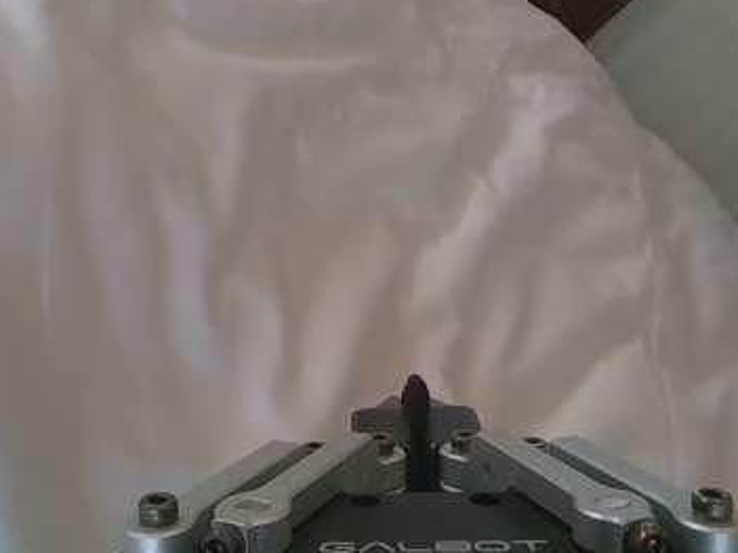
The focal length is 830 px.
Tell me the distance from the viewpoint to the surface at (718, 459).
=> around 24.4 in
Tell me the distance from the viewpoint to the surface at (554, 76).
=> around 41.9 in
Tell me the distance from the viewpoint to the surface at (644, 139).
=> around 51.9 in
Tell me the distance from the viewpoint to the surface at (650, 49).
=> around 127.0 in
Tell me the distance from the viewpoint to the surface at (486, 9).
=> around 43.0 in
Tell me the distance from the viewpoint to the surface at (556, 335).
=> around 21.6 in
